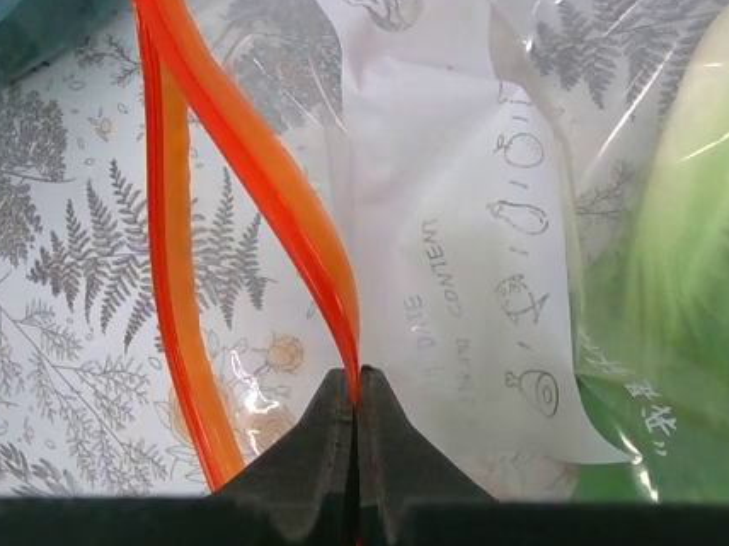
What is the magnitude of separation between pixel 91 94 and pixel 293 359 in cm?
18.7

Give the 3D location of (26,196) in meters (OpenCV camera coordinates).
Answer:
(-0.193, -0.044, 0.381)

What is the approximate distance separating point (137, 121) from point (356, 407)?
0.280 meters

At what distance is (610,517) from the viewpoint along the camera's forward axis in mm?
33

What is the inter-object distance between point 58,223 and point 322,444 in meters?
0.322

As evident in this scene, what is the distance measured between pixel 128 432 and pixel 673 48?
0.308m

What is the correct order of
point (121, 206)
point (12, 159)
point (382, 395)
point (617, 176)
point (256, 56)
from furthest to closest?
point (12, 159), point (121, 206), point (256, 56), point (617, 176), point (382, 395)

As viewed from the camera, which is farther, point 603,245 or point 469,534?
point 603,245

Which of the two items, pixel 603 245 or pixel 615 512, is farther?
pixel 603 245

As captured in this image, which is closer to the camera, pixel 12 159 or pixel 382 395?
pixel 382 395

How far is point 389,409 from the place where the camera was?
0.116m

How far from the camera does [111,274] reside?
355 millimetres

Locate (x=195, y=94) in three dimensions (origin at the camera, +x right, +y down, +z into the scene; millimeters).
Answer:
(-35, -36, 138)

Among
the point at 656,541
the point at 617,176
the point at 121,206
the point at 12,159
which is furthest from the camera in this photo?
the point at 12,159

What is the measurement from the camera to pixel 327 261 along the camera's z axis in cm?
12.6

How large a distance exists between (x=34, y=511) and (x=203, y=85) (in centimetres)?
11.7

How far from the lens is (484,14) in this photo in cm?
27.8

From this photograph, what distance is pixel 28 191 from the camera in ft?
1.250

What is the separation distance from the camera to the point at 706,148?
18.1 cm

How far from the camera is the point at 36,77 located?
0.381 metres

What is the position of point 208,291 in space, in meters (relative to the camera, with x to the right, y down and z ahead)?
(-0.077, 0.009, 0.330)

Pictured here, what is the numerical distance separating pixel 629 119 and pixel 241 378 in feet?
0.673

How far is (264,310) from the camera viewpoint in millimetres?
318
